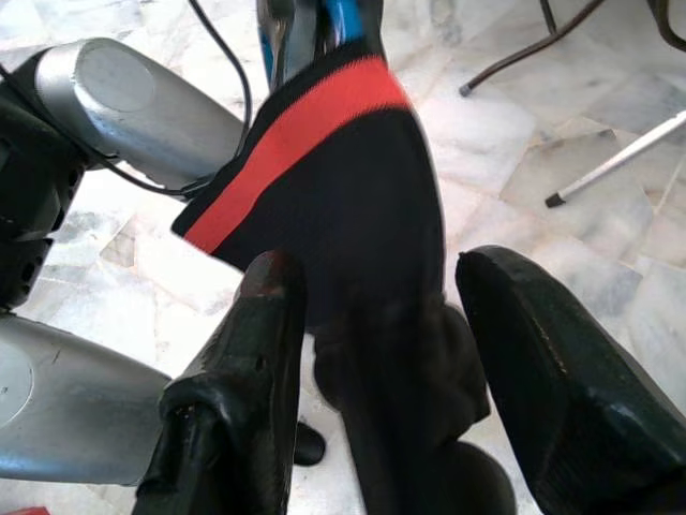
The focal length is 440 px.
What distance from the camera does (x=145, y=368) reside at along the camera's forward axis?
0.352 m

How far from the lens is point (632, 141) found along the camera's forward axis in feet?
3.291

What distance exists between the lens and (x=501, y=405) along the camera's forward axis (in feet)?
0.266

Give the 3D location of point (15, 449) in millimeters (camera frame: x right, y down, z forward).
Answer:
(-210, 126, 274)

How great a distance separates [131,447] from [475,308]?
0.320 m

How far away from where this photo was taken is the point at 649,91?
1.050 metres

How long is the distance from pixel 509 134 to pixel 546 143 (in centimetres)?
8.6

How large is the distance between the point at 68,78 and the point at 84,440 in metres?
0.255

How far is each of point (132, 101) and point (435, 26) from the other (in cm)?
113.4

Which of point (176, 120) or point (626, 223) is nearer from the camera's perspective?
point (176, 120)

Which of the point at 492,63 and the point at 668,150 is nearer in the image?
the point at 668,150

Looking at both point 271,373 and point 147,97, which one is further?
point 147,97

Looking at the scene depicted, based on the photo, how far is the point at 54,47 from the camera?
32.5cm

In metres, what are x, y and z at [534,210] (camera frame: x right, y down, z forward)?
(0.425, -0.092, 0.963)

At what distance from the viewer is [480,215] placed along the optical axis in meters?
0.973

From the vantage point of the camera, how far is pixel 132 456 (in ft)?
1.046

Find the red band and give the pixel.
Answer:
[283,141]

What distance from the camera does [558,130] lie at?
103.4 cm
